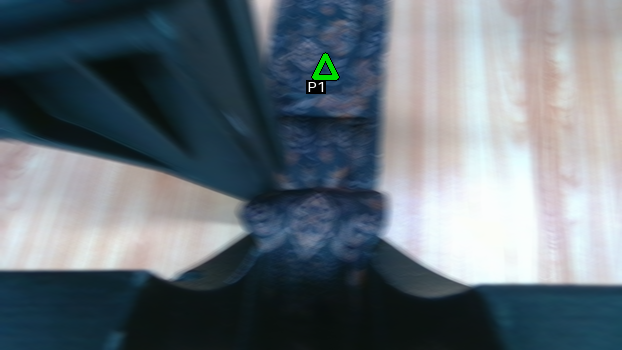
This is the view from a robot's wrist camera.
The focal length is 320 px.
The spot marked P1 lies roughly 7.3 cm from the fingertips.
